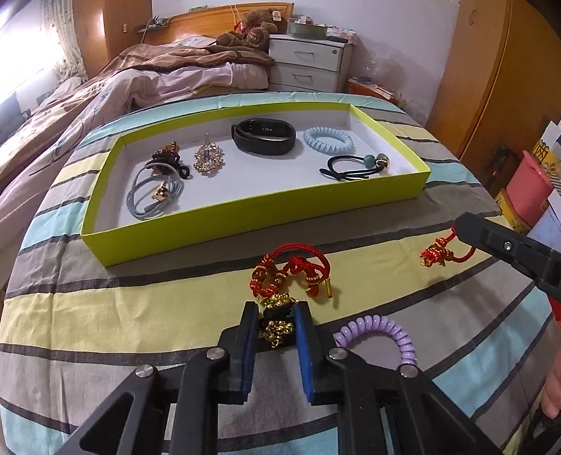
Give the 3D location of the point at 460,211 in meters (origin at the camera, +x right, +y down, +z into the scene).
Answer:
(0.190, -0.021, 0.195)

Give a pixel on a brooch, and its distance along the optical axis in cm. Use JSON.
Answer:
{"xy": [208, 158], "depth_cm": 20.7}

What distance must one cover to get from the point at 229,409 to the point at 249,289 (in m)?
0.069

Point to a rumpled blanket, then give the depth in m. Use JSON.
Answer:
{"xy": [166, 76], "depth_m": 0.690}

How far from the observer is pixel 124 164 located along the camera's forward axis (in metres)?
0.202

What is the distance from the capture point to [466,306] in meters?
0.128

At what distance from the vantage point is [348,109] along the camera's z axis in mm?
266

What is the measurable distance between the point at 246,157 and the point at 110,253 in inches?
5.73

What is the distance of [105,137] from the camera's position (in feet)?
0.865

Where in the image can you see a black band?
(263, 135)

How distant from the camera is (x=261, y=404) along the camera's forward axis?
9.1cm

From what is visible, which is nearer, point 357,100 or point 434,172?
point 434,172

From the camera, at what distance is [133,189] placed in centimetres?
18.0

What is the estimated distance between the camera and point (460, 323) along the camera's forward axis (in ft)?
0.392

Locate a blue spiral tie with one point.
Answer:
(328,139)

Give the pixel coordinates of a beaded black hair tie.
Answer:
(353,168)

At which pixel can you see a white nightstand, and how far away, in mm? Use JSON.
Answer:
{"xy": [307, 65], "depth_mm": 1006}

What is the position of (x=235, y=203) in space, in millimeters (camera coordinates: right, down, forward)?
(-25, -14, 132)

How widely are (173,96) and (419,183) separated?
0.854 metres

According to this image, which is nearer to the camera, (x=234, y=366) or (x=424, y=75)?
(x=234, y=366)

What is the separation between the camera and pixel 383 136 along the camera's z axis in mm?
224

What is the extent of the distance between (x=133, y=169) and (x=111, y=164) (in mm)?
32

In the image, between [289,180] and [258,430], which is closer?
[258,430]
